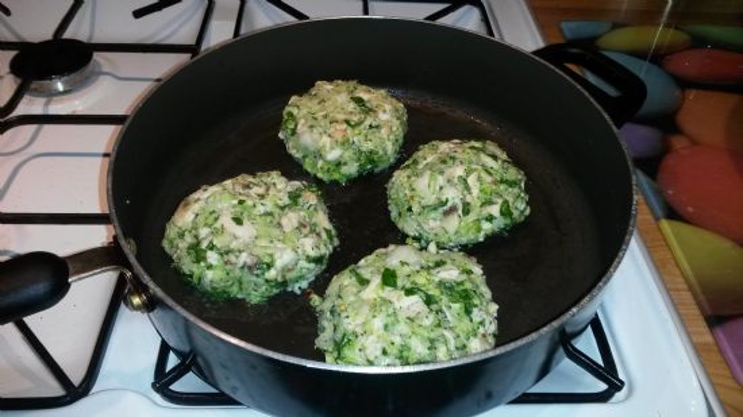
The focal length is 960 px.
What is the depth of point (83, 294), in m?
0.542
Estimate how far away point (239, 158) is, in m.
0.641
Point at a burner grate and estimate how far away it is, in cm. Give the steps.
Pixel: (565, 397)
Edge pixels: (151, 385), (618, 373)
Apparent span = √((618 − 151)² + (385 − 373)²) = 467 px
Real span ≈ 23.8 cm
Depth = focal length × real span / apparent span = 960 × 23.8 / 467 = 48.9 cm
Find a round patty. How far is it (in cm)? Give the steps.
Pixel: (405, 309)
Edge pixels: (318, 319), (492, 301)
Apparent span = √((492 − 318)² + (319 − 301)²) = 175 px
Real span ≈ 9.3 cm
Depth = focal length × real span / apparent span = 960 × 9.3 / 175 = 51.0 cm
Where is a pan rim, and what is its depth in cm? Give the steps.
Pixel: (366, 369)
Edge pixels: (111, 215), (626, 247)
Apparent span = √((626 − 111)² + (247 − 215)²) = 516 px
Real span ≈ 24.5 cm
Depth = focal length × real span / apparent span = 960 × 24.5 / 516 = 45.6 cm
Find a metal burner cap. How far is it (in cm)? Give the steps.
Pixel: (53, 65)
Edge pixels: (11, 68), (92, 61)
Apparent span = √((92 − 11)² + (68 − 61)²) = 81 px
Real span ≈ 5.7 cm
Depth = focal length × real span / apparent span = 960 × 5.7 / 81 = 67.6 cm
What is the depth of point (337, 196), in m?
0.618
